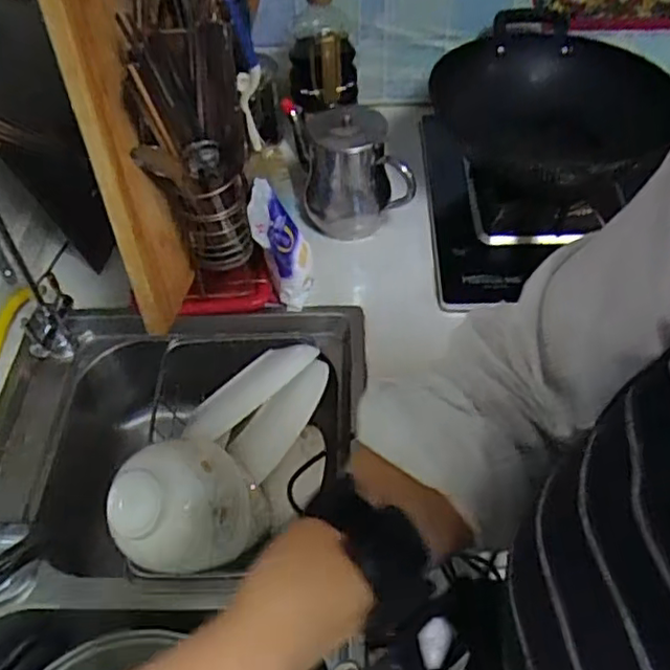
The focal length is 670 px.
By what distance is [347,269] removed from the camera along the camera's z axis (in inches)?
35.50

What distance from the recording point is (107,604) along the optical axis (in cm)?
65.3

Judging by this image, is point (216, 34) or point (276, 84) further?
point (276, 84)

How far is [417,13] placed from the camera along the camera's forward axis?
103.0cm

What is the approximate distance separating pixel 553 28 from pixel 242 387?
0.744m

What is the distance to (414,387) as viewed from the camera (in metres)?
0.352

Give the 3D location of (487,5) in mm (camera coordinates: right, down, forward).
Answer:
(242, -523, 1058)

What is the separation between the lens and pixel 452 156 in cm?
103.1

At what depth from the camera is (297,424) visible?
713 mm

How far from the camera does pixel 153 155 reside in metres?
0.592

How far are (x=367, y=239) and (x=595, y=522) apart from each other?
2.322 feet

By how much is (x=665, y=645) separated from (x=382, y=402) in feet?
0.563

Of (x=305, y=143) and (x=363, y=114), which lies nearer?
(x=363, y=114)

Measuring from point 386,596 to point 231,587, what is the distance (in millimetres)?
396

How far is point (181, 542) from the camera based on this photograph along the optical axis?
24.32 inches

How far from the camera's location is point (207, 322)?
2.765ft

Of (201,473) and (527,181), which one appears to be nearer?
(201,473)

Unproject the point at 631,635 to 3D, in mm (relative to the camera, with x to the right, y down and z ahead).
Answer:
(100, 101, 224)

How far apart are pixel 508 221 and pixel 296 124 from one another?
32.4 cm

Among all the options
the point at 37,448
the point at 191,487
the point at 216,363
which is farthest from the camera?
the point at 216,363

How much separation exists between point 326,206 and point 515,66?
0.361m

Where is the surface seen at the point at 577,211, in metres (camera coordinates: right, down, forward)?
(0.346, -0.175, 0.949)

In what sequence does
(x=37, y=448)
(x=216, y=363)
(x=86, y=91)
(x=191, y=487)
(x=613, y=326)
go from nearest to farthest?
(x=613, y=326), (x=86, y=91), (x=191, y=487), (x=37, y=448), (x=216, y=363)
